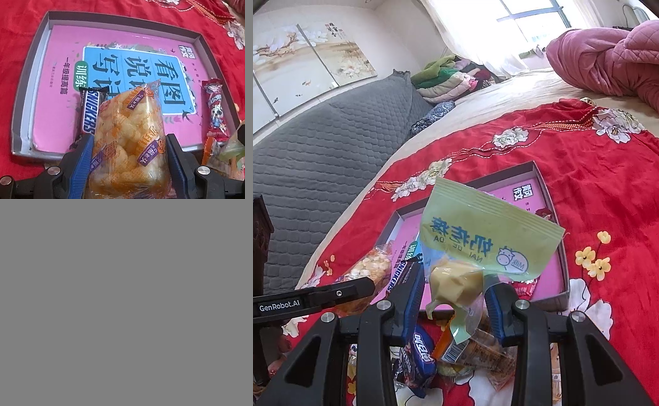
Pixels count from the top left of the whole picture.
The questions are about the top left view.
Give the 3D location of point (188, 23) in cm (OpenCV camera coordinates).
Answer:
(15.9, -18.2, 36.2)

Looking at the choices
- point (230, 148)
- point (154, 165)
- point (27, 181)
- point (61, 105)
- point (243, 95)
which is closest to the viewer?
point (27, 181)

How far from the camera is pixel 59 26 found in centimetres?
26.0

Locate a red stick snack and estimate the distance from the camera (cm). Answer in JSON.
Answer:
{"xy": [215, 114], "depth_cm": 22.6}

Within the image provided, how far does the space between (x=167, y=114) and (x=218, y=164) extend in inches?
3.83

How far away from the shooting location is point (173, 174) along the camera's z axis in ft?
0.29

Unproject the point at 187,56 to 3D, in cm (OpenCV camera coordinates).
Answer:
(12.4, -8.2, 30.6)

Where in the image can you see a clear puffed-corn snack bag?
(127,139)

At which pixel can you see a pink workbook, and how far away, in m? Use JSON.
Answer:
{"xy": [68, 41], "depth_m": 0.251}

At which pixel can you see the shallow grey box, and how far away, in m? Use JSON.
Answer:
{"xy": [31, 75], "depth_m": 0.198}

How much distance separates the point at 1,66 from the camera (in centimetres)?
19.3

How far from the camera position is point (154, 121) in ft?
0.36

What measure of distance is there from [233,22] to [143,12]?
31.3cm

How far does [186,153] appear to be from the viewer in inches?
3.59

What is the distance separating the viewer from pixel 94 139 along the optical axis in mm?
118

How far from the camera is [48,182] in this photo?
6.9 centimetres

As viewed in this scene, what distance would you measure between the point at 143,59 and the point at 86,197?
0.22 metres

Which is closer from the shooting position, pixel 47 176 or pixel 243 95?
pixel 47 176

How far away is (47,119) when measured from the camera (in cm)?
18.7

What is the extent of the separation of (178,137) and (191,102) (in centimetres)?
6.8

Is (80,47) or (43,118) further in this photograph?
(80,47)
